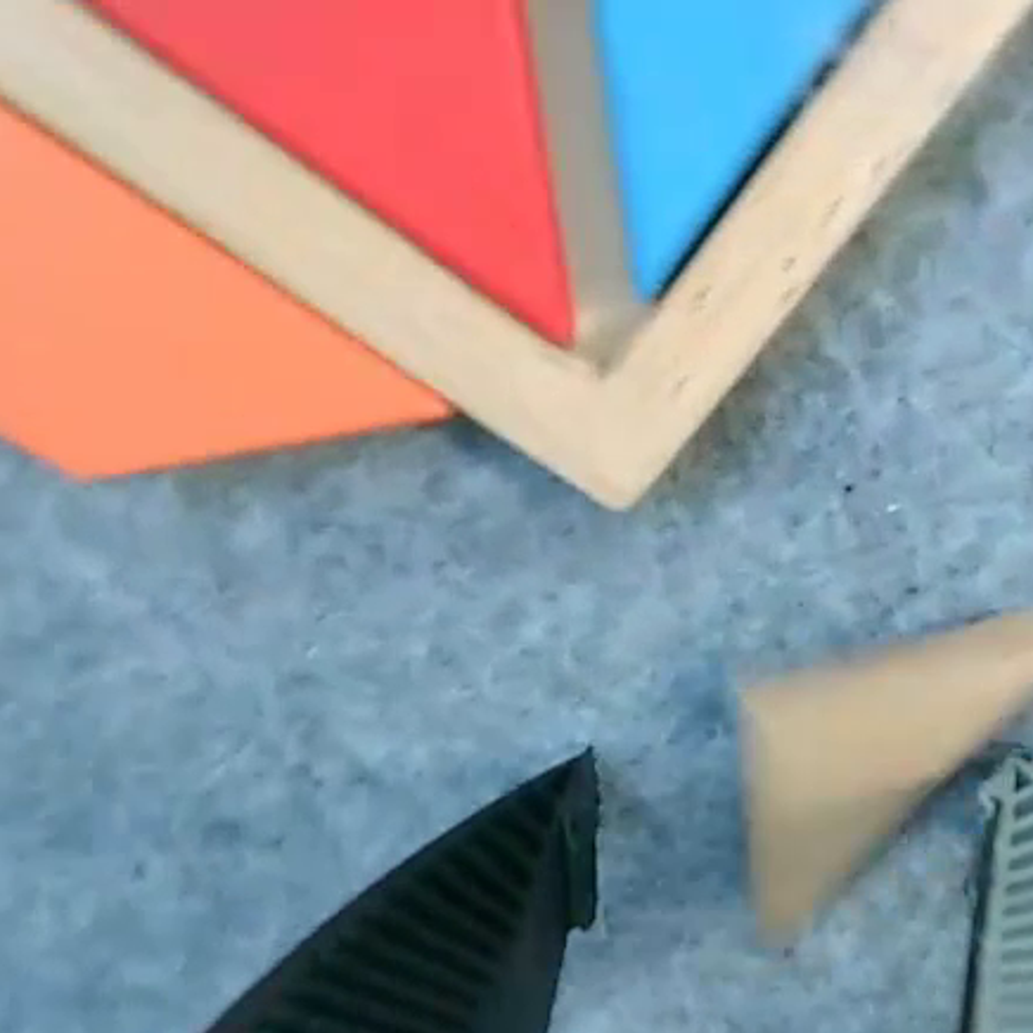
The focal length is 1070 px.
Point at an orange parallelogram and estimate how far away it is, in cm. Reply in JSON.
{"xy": [74, 318], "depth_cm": 8.9}
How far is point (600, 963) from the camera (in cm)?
13.2
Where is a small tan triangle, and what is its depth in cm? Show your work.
Pixel: (854, 740)
Edges: (805, 671), (925, 792)
Apparent size = sqrt((925 - 805)^2 + (792 - 671)^2) = 170 px
Real size: about 1.8 cm
Depth = focal length * real size / apparent size = 1070 * 1.8 / 170 = 11.3 cm
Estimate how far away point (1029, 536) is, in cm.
10.9
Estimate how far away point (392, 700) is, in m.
0.115
